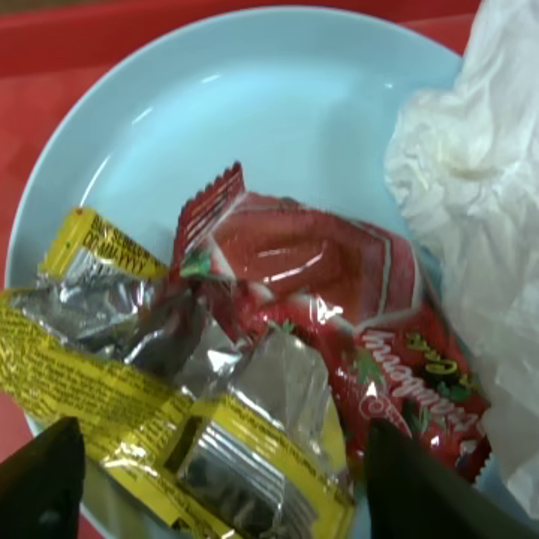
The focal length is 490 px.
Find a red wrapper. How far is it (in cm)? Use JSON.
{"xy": [315, 274], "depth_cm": 11.9}
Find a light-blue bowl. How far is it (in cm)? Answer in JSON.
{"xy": [268, 89], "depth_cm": 17.6}
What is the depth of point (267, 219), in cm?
11.7
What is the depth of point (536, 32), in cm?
13.3
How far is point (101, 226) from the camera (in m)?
0.116
